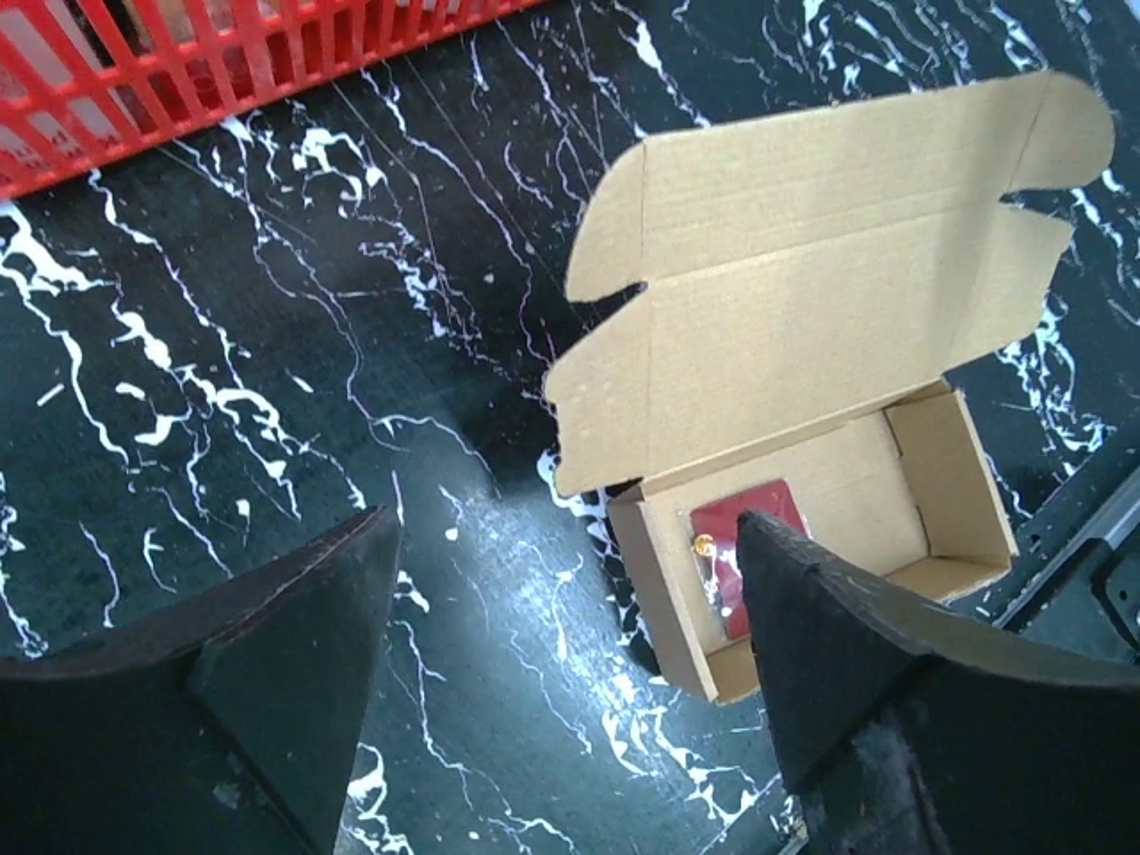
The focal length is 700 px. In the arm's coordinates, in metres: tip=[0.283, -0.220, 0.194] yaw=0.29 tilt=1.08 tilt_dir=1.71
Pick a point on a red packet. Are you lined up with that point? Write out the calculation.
Red packet: at (715, 521)
Spot straight below the gripper: (457, 547)
Offset right in the image ≈ 0.130 m
Offset up in the image ≈ 0.015 m
Image right, in the arm's axes = (cos(yaw), sin(yaw)) = (cos(0.29), sin(0.29)) = (0.958, 0.286)
Image up, in the arm's axes = (-sin(yaw), cos(yaw)) = (-0.286, 0.958)
Move = offset right × image right + offset up × image up = 0.130 × (0.958, 0.286) + 0.015 × (-0.286, 0.958) = (0.120, 0.052) m
Goal = tip + move = (0.283, -0.220) + (0.120, 0.052) = (0.403, -0.168) m
Length of the move = √(0.120² + 0.052²) = 0.131 m
Lined up (within 0.02 m)? 0.131 ≥ 0.02, so no
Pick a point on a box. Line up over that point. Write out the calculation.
Box: at (829, 257)
Spot straight below the gripper: (457, 547)
Offset right in the image ≈ 0.127 m
Offset up in the image ≈ 0.111 m
Image right, in the arm's axes = (cos(yaw), sin(yaw)) = (cos(0.29), sin(0.29)) = (0.958, 0.286)
Image up, in the arm's axes = (-sin(yaw), cos(yaw)) = (-0.286, 0.958)
Move = offset right × image right + offset up × image up = 0.127 × (0.958, 0.286) + 0.111 × (-0.286, 0.958) = (0.090, 0.143) m
Goal = tip + move = (0.283, -0.220) + (0.090, 0.143) = (0.373, -0.077) m
Length of the move = √(0.090² + 0.143²) = 0.169 m
Lined up before the move (within 0.02 m)? 0.169 ≥ 0.02, so no
